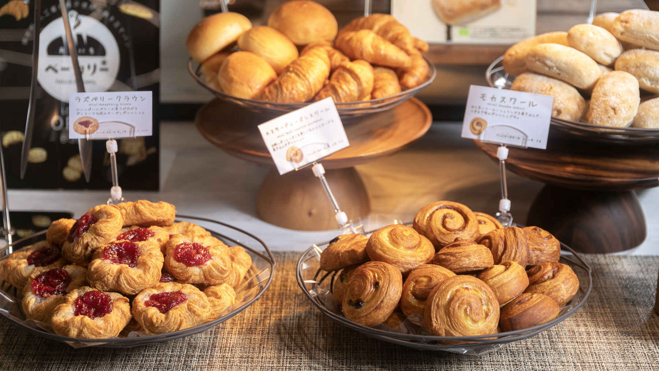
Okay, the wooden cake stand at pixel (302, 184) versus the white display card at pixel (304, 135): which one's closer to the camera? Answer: The white display card
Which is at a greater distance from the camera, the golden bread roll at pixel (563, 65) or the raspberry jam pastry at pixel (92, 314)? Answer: The golden bread roll
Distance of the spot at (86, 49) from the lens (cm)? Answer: 119.8 centimetres
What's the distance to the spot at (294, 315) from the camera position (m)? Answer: 0.918 metres
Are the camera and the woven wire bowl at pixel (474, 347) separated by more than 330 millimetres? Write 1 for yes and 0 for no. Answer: 1
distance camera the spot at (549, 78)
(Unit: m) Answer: 1.000 metres
